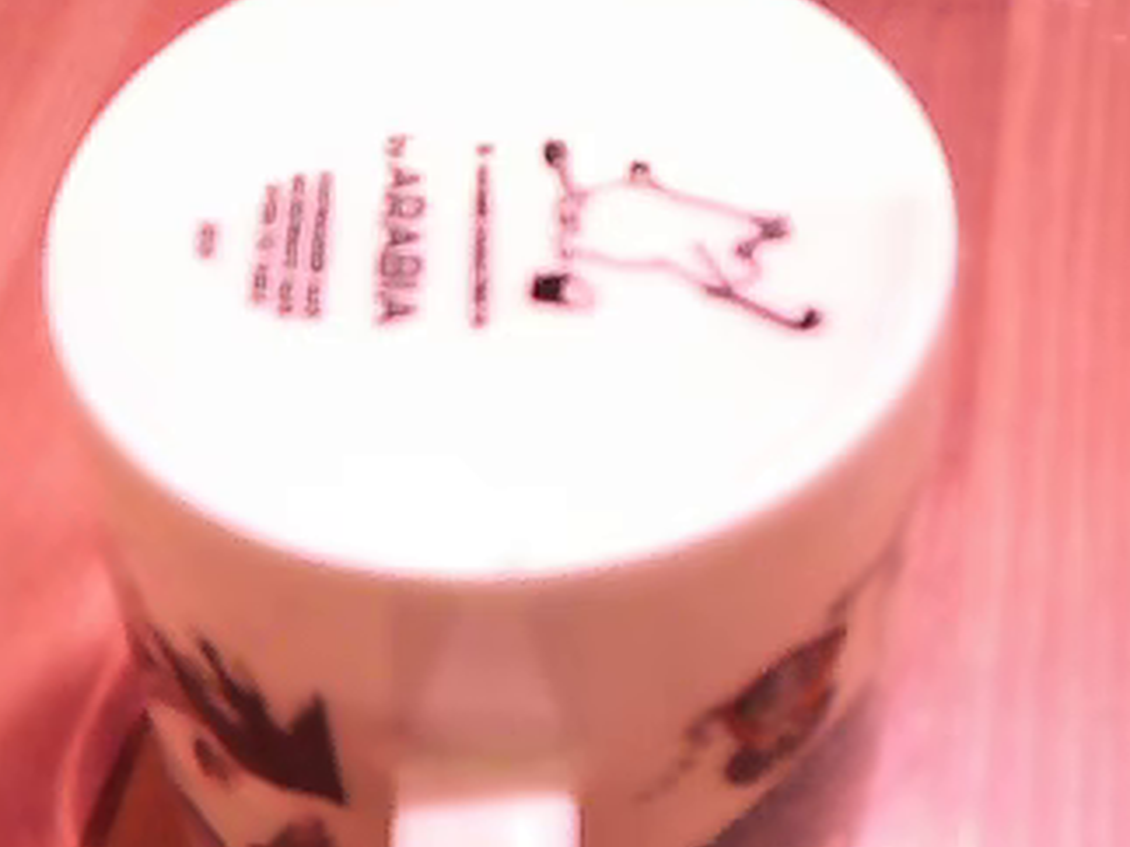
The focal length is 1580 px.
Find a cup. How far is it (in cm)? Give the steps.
Location: (495, 278)
Endpoints: (149, 698), (911, 501)
Apparent size = √((911 - 149)² + (698 - 501)²) = 787 px
Actual size ≈ 6.7 cm
Distance = focal length × actual size / apparent size = 1580 × 6.7 / 787 = 13.5 cm
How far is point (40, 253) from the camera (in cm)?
24.6
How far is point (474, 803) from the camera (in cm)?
12.1
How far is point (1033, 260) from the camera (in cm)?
23.0
